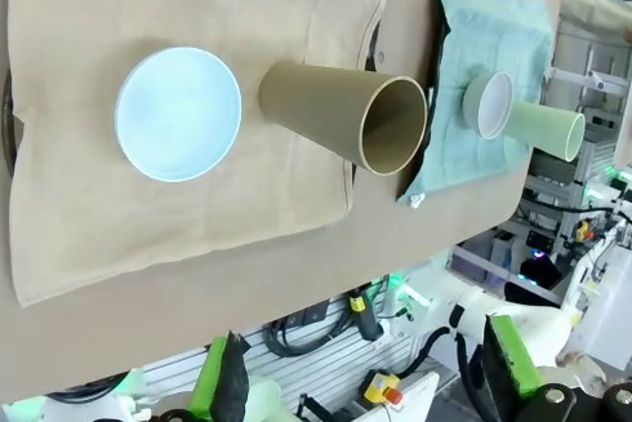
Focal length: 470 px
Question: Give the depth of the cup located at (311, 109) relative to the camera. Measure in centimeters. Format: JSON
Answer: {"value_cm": 39.8}

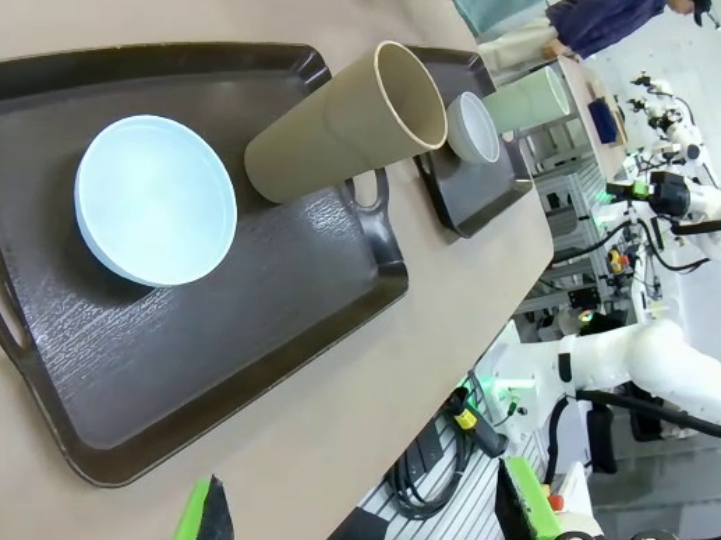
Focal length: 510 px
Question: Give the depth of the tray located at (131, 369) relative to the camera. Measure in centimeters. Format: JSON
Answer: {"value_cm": 32.2}

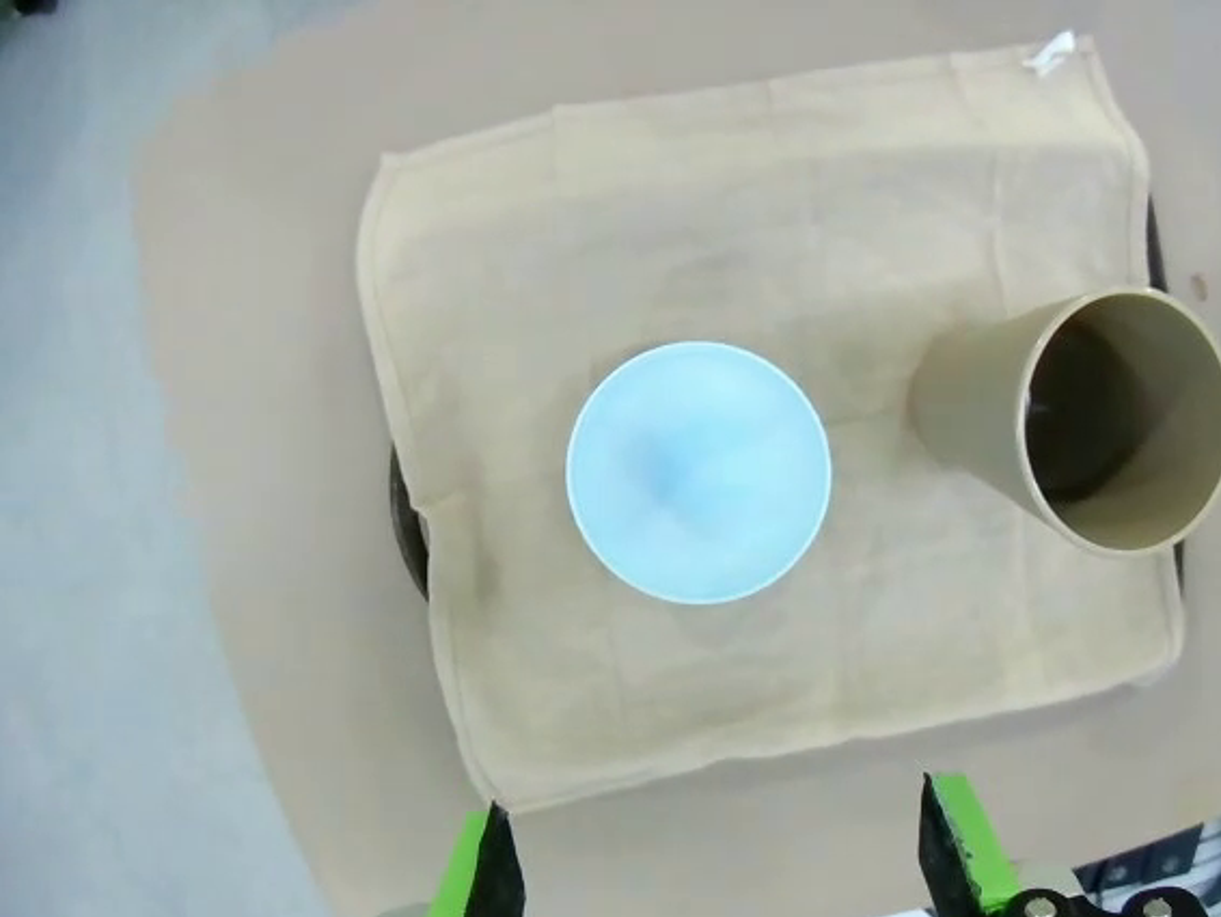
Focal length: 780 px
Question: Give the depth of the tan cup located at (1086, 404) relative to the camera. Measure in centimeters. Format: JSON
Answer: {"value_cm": 32.0}

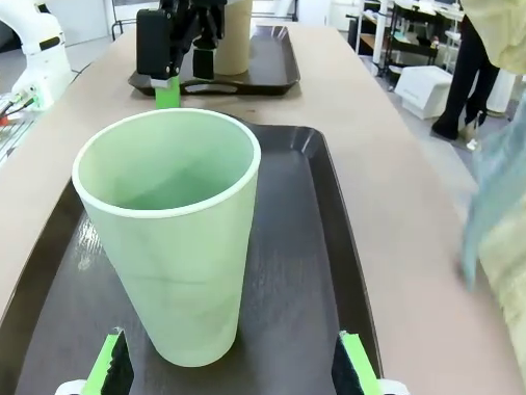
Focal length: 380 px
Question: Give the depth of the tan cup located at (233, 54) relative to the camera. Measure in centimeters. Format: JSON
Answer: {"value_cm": 59.8}

